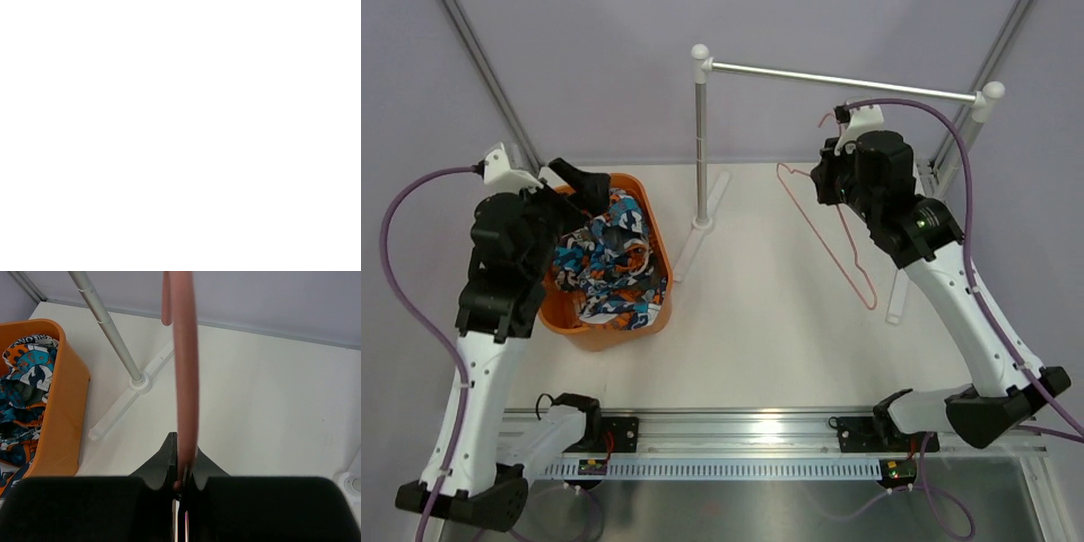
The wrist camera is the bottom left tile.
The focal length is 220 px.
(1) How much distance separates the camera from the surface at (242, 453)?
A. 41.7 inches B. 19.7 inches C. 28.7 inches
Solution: B
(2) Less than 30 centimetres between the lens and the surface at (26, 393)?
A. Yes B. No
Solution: B
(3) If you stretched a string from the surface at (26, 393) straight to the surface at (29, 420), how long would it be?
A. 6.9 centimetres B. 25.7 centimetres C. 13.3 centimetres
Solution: A
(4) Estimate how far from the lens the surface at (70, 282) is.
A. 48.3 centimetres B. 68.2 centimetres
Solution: B
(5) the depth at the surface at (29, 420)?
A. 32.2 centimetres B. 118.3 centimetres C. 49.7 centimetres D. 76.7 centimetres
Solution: C
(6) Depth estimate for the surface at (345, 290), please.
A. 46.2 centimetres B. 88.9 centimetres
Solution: A
